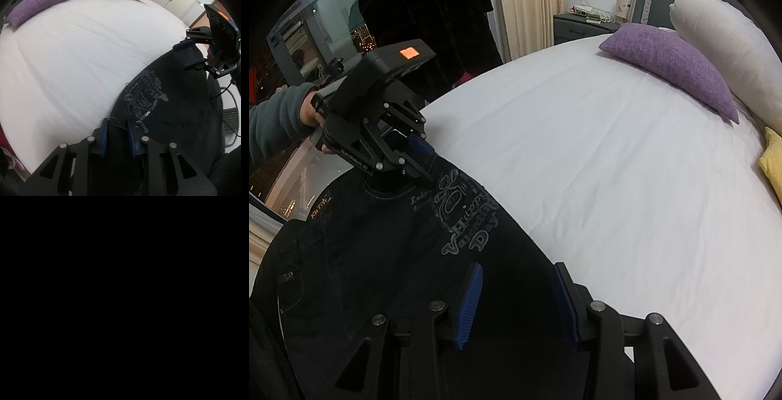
From the camera, how far is point (177, 86)? Measure in m. Format: JSON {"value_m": 0.188}
How far is point (190, 114) from me, looking through this camera? Measure in m. Format: JSON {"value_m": 0.179}
How far away from the viewer does point (176, 81) sit? Measure in m. Format: JSON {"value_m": 0.188}
Report the depth value at point (191, 83). Measure in m. Format: JSON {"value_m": 0.186}
how about point (189, 80), is it farther than 0.1m from the camera
Format: JSON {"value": true}
